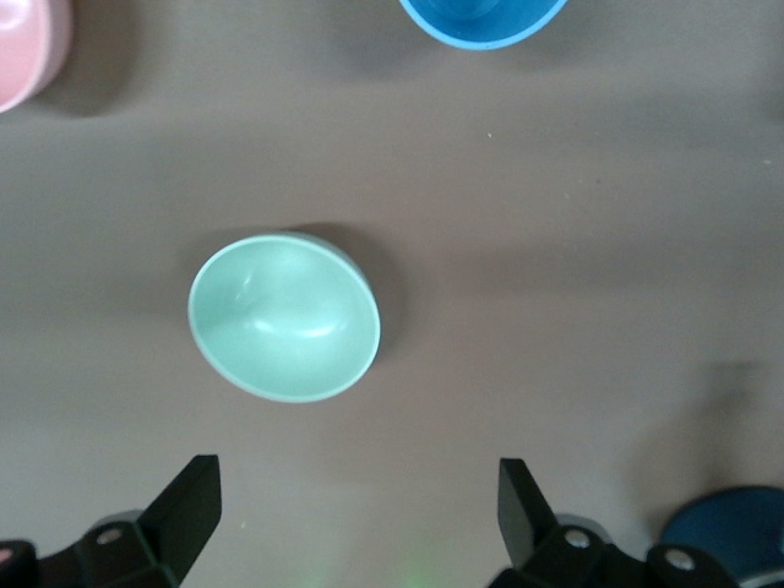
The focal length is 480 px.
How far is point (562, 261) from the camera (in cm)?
35.8
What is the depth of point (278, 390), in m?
0.371
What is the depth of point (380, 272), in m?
0.370
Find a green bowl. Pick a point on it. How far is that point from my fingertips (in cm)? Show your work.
Where the fingertips would meet: at (363, 468), depth ≈ 16.4 cm
Green bowl: at (284, 319), depth ≈ 38.3 cm
Ahead = object depth − fingertip depth = 38.3 − 16.4 = 21.9 cm
Right of the fingertips ≈ -7.8 cm
Down from the fingertips ≈ -4.1 cm
Distance = √(ahead² + right² + down²) = √(21.9² + (-7.8)² + (-4.1)²) = 23.6 cm
